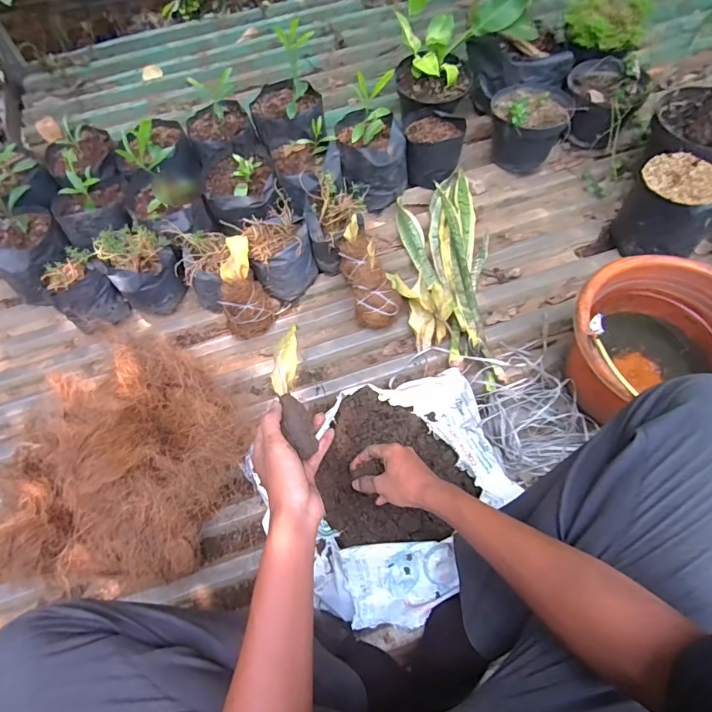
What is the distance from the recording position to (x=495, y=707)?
41.0cm

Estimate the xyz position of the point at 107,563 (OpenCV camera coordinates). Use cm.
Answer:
(-36.6, 30.7, 64.6)

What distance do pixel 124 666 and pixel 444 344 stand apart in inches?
26.84

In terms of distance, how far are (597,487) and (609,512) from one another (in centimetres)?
2.6

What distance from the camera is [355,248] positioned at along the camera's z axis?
87.2cm

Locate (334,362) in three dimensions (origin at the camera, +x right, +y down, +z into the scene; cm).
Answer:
(-4.3, 1.4, 88.9)

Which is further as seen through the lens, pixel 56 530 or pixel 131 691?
pixel 56 530

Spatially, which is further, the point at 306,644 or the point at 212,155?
the point at 212,155

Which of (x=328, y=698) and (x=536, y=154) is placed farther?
(x=536, y=154)

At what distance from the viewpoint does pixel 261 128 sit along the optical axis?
0.97m

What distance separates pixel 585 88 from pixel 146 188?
1027 millimetres

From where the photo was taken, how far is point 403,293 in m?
0.92

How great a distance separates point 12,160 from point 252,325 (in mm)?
632

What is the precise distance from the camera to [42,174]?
918 millimetres

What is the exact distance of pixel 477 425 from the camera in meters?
0.76

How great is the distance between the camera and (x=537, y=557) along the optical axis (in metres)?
0.42

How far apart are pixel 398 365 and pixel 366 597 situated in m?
0.41

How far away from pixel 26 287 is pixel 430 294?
819 millimetres

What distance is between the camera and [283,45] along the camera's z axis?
1408 mm

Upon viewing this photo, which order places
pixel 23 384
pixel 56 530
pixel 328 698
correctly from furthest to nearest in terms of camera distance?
pixel 23 384
pixel 56 530
pixel 328 698

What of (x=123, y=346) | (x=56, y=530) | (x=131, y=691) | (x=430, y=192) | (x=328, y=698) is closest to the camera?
(x=131, y=691)

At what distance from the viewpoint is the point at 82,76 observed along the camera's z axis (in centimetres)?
131.1

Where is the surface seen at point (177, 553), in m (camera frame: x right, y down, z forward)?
(-0.263, 0.291, 0.648)
